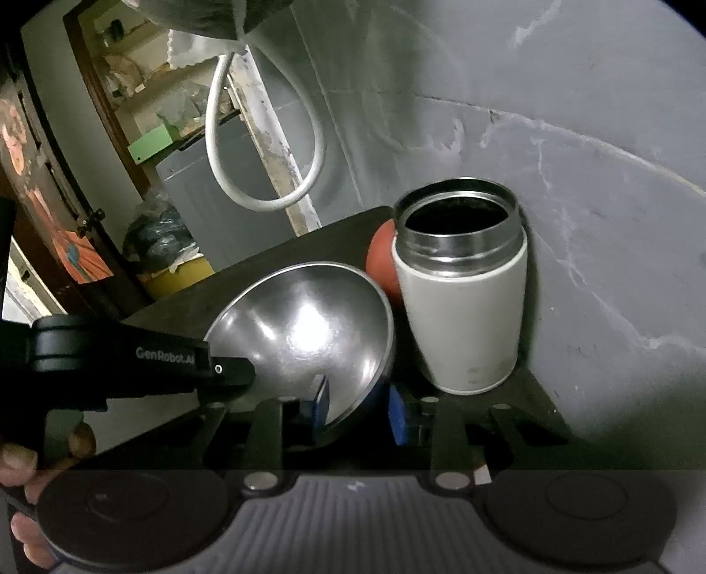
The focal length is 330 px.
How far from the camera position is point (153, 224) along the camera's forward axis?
1.333 m

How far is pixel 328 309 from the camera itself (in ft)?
0.670

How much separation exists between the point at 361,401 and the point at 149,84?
1941mm

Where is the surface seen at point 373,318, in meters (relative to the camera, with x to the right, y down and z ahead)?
(0.009, 0.005, 0.178)

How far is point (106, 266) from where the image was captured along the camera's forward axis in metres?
1.172

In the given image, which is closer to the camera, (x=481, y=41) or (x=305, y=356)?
(x=481, y=41)

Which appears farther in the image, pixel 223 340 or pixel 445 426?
pixel 223 340

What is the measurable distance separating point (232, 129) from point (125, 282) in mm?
877

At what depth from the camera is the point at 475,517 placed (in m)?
0.044

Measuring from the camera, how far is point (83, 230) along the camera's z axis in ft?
3.187

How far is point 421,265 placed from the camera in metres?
0.136

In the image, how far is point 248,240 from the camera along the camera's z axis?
1.009m

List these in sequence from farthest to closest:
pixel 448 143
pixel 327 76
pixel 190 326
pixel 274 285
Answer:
1. pixel 327 76
2. pixel 190 326
3. pixel 274 285
4. pixel 448 143

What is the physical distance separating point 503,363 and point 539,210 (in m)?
0.085

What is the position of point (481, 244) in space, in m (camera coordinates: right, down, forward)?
(0.048, -0.025, 0.120)

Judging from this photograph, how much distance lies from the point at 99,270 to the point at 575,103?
66.99 inches

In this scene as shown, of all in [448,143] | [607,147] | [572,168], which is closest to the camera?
[607,147]

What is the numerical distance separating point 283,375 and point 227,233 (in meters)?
0.908

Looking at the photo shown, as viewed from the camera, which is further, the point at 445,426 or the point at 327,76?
the point at 327,76

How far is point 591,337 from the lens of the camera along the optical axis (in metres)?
0.116

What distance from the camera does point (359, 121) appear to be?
0.349 meters

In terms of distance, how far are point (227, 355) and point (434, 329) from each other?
0.413ft

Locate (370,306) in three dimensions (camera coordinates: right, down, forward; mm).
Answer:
(7, -1, 182)
